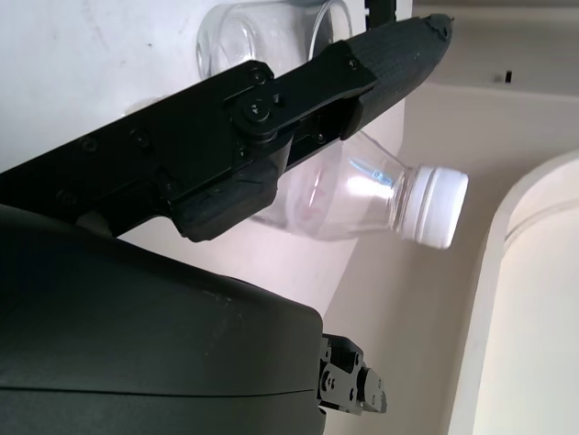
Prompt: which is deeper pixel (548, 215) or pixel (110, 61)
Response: pixel (548, 215)

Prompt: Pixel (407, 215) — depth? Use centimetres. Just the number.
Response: 13.6

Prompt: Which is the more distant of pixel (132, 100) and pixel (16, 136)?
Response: pixel (132, 100)

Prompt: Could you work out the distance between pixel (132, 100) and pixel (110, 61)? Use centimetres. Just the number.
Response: 2.1

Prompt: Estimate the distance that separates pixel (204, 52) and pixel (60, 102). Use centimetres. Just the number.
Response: 9.5

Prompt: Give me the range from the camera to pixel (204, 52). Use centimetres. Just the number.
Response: 22.1

